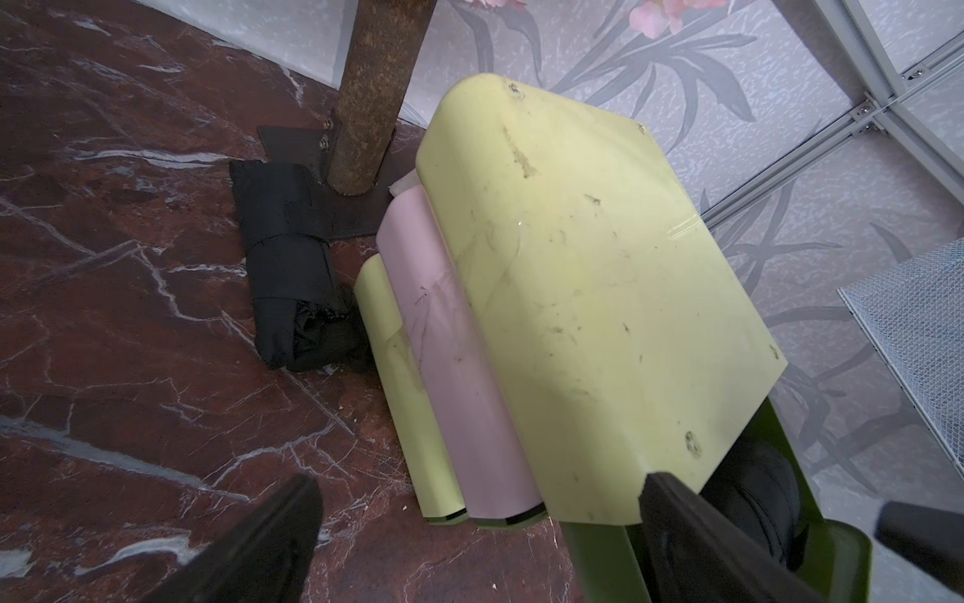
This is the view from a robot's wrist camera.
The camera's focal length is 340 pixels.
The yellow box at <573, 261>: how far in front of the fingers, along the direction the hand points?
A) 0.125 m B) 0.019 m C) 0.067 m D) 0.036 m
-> C
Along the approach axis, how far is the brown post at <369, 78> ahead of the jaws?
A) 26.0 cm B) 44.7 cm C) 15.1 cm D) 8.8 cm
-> A
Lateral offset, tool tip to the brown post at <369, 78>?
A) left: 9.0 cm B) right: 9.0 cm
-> A
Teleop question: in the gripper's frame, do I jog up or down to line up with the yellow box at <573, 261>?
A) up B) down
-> A
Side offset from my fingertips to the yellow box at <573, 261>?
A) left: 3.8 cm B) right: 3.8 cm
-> B
